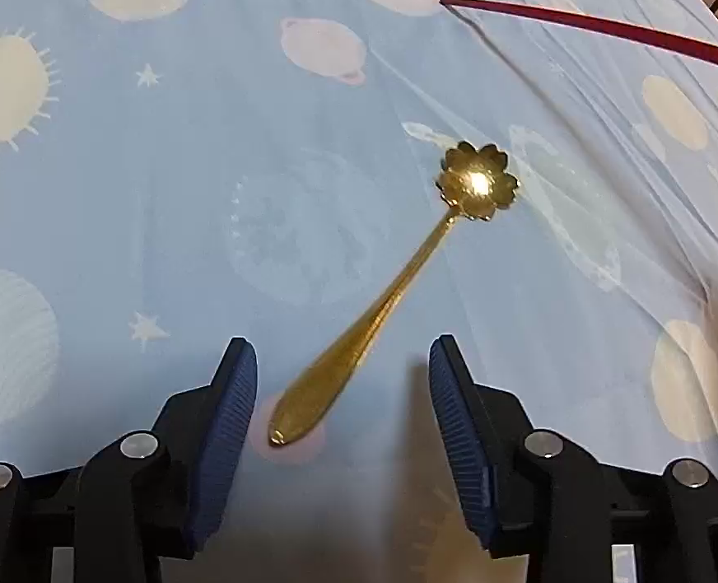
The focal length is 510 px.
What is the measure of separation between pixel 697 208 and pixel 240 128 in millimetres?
207

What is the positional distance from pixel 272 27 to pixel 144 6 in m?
0.06

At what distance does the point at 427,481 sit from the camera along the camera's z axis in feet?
0.41

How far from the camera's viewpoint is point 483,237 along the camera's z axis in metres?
0.16

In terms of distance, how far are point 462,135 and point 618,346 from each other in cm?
9.6

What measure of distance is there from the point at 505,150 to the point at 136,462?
16.3 cm

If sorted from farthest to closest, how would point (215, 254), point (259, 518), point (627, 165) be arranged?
point (627, 165) → point (215, 254) → point (259, 518)

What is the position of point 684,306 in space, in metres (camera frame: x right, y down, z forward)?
(0.130, 0.011, 0.173)

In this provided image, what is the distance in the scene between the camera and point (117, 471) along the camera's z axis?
0.07m

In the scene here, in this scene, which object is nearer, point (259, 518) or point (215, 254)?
point (259, 518)

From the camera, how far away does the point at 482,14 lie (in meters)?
0.22

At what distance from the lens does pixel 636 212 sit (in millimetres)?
187

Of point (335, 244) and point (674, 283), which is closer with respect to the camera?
point (335, 244)

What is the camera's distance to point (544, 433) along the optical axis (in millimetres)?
85

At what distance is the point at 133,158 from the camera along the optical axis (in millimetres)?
144

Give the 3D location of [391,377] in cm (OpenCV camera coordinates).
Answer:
(0.9, 2.3, 13.6)

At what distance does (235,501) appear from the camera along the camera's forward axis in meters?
0.11

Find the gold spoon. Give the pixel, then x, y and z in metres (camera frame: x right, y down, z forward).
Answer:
(398, 291), at (0.012, 0.000, 0.147)
